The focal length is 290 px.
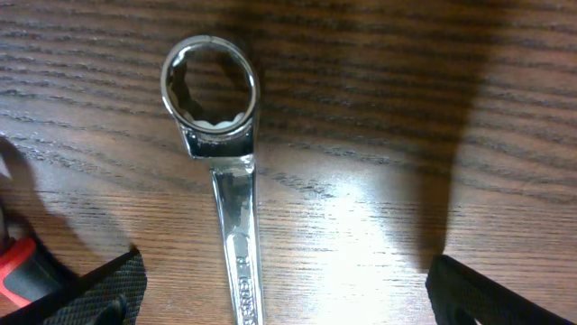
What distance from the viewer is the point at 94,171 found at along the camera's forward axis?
0.259 feet

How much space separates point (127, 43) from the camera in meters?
0.06

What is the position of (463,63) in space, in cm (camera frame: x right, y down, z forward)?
(3.9, -2.1, 6.4)

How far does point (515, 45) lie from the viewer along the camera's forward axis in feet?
0.20

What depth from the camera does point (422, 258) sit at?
0.320ft

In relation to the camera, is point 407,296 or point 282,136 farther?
point 407,296

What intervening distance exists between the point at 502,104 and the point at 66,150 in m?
0.11

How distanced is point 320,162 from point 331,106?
15mm

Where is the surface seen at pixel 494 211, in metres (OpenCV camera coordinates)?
(0.062, 0.015, 0.087)

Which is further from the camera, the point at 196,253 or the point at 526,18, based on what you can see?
the point at 196,253

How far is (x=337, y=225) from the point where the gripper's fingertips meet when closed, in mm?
23

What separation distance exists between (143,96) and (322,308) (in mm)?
97

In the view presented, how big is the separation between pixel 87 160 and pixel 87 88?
0.068ft

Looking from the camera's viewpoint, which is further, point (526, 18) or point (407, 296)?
point (407, 296)

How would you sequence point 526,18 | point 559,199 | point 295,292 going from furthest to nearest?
point 295,292, point 559,199, point 526,18

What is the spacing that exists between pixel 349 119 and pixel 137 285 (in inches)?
3.23

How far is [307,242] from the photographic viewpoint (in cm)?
9.3

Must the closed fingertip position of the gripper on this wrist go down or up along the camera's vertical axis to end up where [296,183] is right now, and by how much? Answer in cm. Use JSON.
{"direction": "up", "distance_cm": 2.9}

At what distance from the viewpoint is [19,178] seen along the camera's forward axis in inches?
3.14

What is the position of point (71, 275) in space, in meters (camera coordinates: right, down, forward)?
(-0.075, 0.040, 0.102)

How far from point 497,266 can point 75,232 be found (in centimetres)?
14.0

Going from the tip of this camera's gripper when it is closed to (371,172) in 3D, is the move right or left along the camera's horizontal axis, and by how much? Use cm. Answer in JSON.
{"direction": "right", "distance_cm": 2.3}

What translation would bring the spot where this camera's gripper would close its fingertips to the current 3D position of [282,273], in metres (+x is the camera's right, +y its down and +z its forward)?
(-0.001, 0.004, 0.006)

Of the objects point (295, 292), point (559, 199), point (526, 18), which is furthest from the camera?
point (295, 292)

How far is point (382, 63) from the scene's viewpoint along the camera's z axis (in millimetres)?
64

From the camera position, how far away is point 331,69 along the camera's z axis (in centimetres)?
6.4

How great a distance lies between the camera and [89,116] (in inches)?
2.77
